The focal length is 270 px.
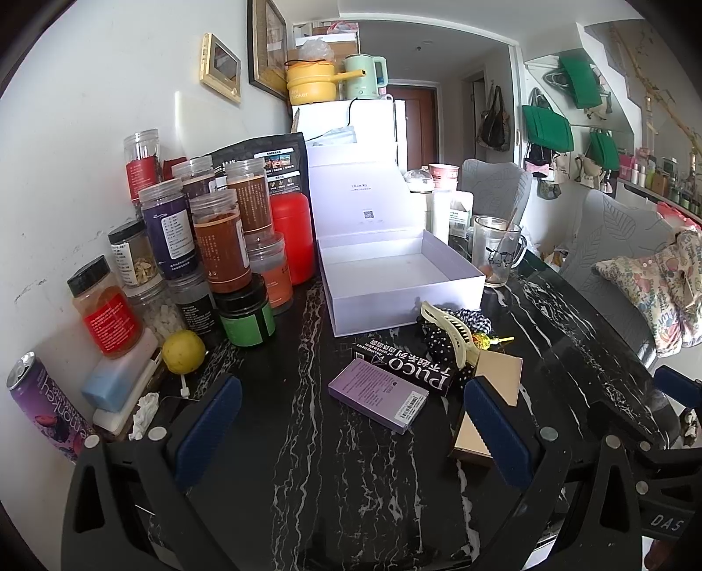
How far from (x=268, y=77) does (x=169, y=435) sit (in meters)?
1.12

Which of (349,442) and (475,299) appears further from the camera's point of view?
(475,299)

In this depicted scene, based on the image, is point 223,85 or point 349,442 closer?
point 349,442

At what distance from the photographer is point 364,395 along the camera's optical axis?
0.25 meters

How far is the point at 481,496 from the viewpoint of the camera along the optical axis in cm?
15.6

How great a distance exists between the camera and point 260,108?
2.595 ft

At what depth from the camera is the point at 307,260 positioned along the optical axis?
0.47m

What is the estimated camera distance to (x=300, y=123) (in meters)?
1.01

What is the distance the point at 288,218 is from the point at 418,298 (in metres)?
0.24

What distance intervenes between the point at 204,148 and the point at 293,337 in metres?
0.46

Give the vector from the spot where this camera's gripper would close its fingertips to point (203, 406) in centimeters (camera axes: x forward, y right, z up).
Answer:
(-5.1, -5.1, -0.3)

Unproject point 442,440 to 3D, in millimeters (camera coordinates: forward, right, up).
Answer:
(212, 85, -131)

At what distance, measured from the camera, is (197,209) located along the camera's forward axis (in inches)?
9.93

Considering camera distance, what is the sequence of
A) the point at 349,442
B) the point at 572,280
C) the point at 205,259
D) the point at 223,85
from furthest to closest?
1. the point at 572,280
2. the point at 223,85
3. the point at 205,259
4. the point at 349,442

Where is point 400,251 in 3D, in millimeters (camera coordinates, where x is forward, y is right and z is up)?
(549, 107, 95)

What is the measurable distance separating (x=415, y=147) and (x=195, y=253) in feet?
13.40

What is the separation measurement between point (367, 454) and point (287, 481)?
0.07 meters

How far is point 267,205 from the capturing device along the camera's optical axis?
35.3 cm

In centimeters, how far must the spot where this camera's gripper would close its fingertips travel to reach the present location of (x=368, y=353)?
16.9

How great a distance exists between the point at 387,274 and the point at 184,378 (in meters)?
0.37

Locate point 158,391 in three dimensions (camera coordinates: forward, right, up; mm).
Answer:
(261, -240, -118)

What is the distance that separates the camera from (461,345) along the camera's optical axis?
0.27 metres

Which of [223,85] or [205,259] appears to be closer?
[205,259]

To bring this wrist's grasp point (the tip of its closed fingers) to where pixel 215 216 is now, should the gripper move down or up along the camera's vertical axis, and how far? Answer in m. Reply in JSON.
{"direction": "up", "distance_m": 0.124}

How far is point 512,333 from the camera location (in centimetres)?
32.5

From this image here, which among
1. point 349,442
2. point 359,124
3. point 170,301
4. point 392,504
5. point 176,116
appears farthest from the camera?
point 359,124

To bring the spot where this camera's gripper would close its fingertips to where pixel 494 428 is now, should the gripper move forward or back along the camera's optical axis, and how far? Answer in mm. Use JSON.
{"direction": "back", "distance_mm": 54}
